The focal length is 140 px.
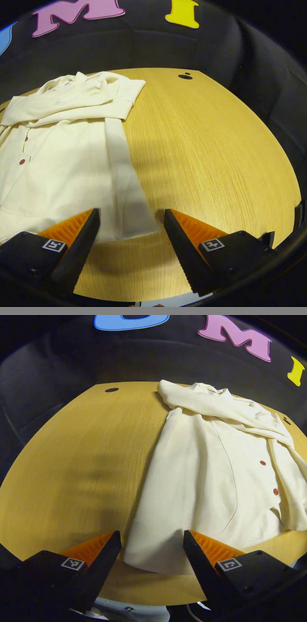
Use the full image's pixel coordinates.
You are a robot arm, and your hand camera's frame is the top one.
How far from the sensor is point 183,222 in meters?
0.114

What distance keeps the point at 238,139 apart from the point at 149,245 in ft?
0.889

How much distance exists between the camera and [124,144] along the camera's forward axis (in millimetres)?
211

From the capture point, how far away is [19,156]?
6.83 inches

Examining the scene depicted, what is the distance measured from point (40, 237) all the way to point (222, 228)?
0.202 m

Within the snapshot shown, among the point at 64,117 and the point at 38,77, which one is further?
the point at 38,77

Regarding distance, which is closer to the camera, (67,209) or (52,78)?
(67,209)

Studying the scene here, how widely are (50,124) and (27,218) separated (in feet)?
0.741

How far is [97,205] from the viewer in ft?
0.489

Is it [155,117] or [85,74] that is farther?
[85,74]

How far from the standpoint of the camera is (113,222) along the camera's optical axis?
0.139m

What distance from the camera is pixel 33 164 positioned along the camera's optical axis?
162mm

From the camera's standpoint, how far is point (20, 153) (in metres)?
0.178

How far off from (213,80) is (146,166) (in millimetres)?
549

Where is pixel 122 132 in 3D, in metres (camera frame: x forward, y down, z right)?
(0.226, -0.040, -0.052)

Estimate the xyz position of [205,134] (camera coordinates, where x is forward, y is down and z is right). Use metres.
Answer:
(0.248, -0.041, 0.101)

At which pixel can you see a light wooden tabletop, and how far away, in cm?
(217, 141), 24.1 cm

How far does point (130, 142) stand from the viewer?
22.2 centimetres
